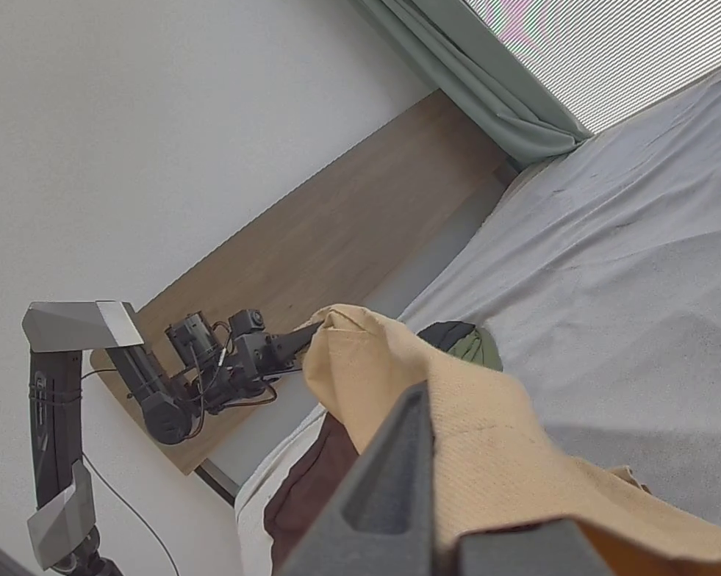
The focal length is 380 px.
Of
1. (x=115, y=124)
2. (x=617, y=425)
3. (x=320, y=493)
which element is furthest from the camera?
(x=115, y=124)

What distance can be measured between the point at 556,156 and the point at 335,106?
31.21 inches

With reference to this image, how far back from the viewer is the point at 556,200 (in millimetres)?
862

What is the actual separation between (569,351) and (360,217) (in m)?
0.833

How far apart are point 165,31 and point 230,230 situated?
73.9cm

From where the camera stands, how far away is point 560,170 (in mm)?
1005

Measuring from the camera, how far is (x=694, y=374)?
10.47 inches

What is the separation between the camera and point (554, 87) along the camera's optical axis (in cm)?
105.3

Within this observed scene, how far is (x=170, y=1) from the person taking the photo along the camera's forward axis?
106.6cm

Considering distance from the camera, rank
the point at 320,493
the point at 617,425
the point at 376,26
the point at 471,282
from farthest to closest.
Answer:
1. the point at 376,26
2. the point at 471,282
3. the point at 320,493
4. the point at 617,425

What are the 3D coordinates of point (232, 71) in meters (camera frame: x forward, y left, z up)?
(1.128, 0.457, 0.688)

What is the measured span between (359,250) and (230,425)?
605 millimetres

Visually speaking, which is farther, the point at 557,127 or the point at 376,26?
the point at 376,26

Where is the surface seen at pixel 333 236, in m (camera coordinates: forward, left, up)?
(1.148, 0.083, 0.152)

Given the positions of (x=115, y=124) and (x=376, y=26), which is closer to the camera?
(x=115, y=124)

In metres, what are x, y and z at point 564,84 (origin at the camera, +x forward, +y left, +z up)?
(1.020, -0.673, 0.661)

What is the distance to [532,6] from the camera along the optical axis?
2.959 ft

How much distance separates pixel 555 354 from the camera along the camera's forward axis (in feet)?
1.534

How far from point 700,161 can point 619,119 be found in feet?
2.183

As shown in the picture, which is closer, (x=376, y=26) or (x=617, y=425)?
(x=617, y=425)

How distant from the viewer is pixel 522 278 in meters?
0.696

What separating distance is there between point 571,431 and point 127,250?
1.120 meters

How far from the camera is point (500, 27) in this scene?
3.405 ft
